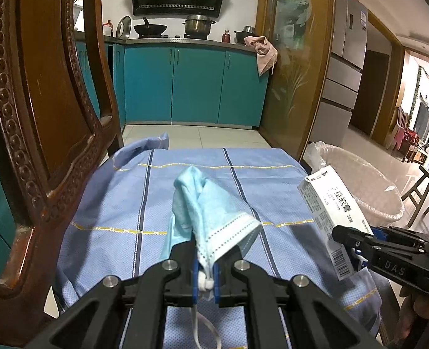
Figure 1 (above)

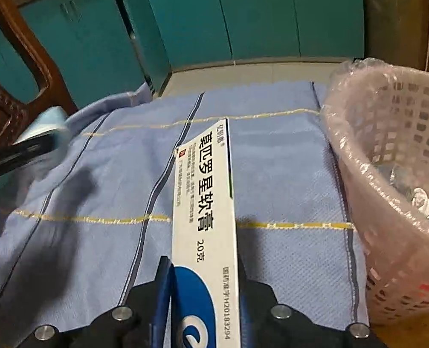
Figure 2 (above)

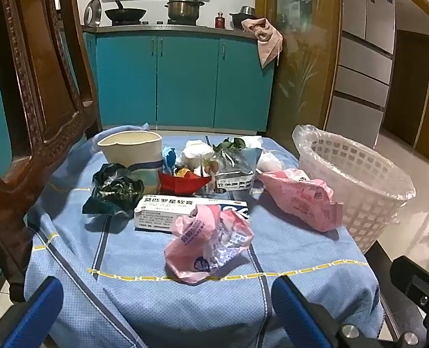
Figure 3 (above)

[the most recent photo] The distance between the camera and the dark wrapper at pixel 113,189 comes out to 0.280 m.
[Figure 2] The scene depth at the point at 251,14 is 1.340 m.
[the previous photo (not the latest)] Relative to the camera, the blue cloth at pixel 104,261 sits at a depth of 0.202 m.
